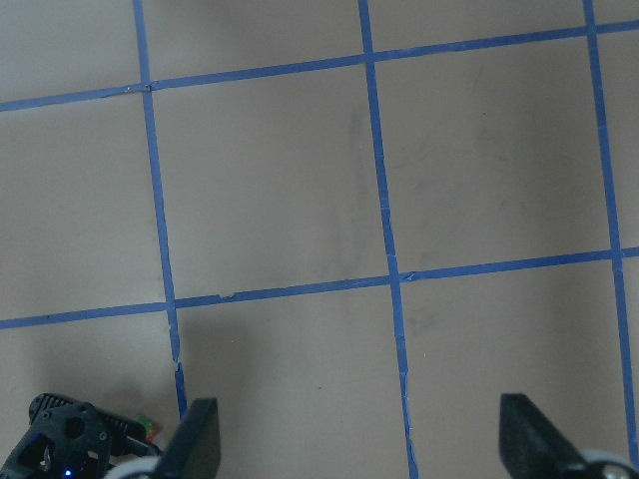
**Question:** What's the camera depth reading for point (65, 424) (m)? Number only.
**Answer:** 0.377

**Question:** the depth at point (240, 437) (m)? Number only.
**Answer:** 0.504

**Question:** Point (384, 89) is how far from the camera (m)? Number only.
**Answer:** 0.492

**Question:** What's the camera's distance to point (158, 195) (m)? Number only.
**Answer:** 0.501

